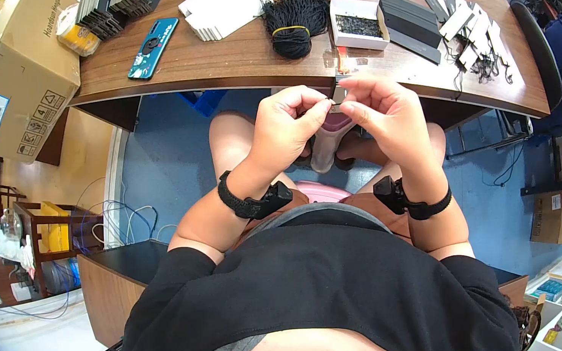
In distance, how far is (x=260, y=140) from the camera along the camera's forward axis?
0.253 m

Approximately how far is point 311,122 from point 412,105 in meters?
0.107

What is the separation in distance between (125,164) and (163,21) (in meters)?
1.095

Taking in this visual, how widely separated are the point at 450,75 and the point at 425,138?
0.274 m

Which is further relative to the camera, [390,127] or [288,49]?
[288,49]

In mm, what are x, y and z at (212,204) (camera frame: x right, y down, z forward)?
(-93, 40, 307)

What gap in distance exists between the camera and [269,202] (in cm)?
34.1

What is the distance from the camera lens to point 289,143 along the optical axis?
0.243 m

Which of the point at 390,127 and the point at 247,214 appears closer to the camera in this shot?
the point at 390,127

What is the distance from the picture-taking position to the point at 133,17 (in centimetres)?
42.5

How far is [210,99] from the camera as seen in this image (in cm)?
106.0

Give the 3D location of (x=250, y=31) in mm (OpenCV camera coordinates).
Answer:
(-62, -269, 380)

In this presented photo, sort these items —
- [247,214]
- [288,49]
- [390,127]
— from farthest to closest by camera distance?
[288,49] → [247,214] → [390,127]

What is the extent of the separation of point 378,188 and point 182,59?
0.424m

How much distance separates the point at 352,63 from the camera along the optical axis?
355 mm

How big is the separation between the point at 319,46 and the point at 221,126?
0.968ft

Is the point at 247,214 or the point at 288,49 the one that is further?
the point at 288,49

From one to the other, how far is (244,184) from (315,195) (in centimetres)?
41.3

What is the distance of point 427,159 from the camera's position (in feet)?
0.703

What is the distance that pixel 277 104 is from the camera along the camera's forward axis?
236mm

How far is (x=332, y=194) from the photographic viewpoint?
65.6cm

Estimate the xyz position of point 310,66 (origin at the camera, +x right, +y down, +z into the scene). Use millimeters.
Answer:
(49, -183, 362)

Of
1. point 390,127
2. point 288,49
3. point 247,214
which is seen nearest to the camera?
point 390,127
